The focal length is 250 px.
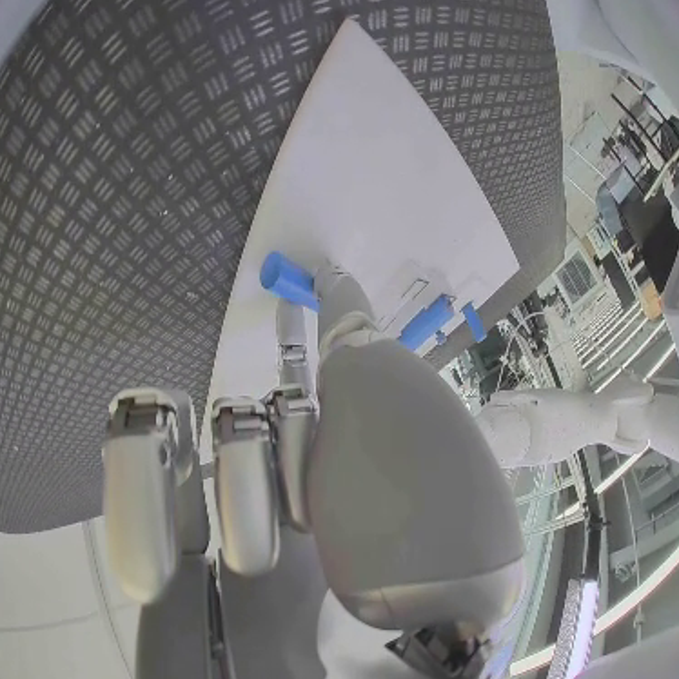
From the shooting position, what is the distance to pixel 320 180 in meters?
0.095

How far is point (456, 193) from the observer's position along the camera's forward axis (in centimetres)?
13.5

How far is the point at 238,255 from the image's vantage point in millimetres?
106

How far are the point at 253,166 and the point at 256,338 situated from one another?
0.304 ft

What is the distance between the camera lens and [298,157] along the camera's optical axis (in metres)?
0.083

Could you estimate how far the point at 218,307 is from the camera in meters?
0.123

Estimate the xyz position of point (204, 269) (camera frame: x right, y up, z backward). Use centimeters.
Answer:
(-6.2, 2.7, -10.2)

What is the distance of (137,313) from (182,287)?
0.026 metres

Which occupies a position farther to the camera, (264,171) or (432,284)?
(432,284)

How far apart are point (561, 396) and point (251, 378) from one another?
0.491 meters

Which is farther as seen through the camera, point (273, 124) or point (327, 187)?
point (327, 187)

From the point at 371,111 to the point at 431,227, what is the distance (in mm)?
86

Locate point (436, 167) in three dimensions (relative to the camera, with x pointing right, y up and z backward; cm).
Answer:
(5.1, 7.5, -11.4)

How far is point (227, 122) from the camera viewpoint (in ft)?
0.210

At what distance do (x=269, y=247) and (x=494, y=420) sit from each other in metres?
0.385

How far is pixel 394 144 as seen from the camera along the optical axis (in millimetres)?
95

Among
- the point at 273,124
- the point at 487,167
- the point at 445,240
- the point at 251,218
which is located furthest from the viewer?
the point at 445,240

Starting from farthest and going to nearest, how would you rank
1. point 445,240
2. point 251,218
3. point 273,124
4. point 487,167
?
point 445,240, point 487,167, point 251,218, point 273,124

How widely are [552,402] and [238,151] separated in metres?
0.494

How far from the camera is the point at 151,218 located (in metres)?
0.072

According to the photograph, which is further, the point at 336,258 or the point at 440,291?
the point at 440,291

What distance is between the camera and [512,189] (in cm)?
15.6

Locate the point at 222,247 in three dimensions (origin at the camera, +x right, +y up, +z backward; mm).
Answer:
(-51, 33, -99)
